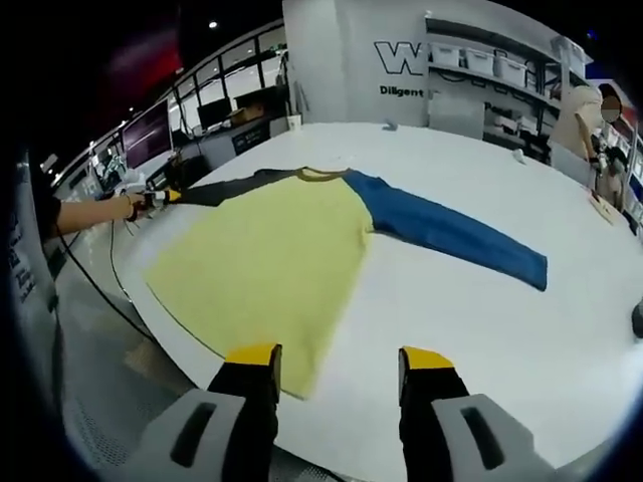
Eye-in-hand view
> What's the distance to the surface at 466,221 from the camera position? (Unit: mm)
310 millimeters
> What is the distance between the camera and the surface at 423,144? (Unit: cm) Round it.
65 centimeters
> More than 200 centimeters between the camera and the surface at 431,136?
no
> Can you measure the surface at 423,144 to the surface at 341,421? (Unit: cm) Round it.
81 centimeters
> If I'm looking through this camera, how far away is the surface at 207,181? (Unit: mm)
604 millimeters
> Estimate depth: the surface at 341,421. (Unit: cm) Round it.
14 centimeters
